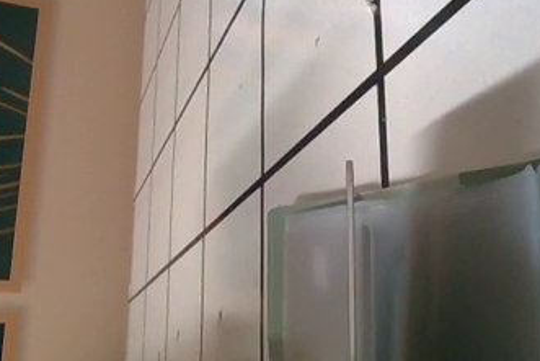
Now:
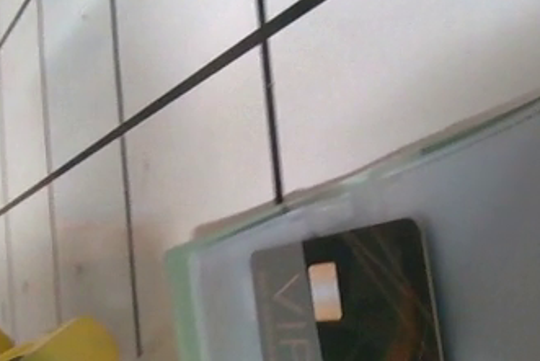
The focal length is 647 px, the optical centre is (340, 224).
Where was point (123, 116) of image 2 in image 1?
[264, 167]
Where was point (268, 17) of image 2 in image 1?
[384, 55]
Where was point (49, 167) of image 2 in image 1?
[204, 223]
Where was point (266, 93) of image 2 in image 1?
[379, 130]
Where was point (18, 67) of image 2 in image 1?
[188, 138]
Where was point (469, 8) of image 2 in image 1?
out of view
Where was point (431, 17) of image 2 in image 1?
[523, 32]
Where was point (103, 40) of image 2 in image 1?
[253, 103]
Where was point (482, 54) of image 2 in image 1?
out of view
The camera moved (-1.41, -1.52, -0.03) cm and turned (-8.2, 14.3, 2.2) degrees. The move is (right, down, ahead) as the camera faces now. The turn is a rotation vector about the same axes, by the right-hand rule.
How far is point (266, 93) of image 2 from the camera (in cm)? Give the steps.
Same point in image 1: (379, 130)
Lens distortion: small
Without the rotation = (379, 130) rotated by (8.2, -14.3, -2.2) degrees = (209, 31)
Disparity in y = 31 - 93 = -62 px
Pixels from centre = 31 - 224 = -193 px
Depth = (focal length × move down - pixels from centre × move ahead) / disparity = (647 × (-1.52) - (-193) × (-0.03)) / (-62) = (-983.44 - 5.79) / (-62) = -989.23 / (-62) = 16.0 cm
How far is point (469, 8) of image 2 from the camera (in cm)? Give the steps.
Same point in image 1: out of view, so can't triangulate
Depth ≈ 11.1 cm
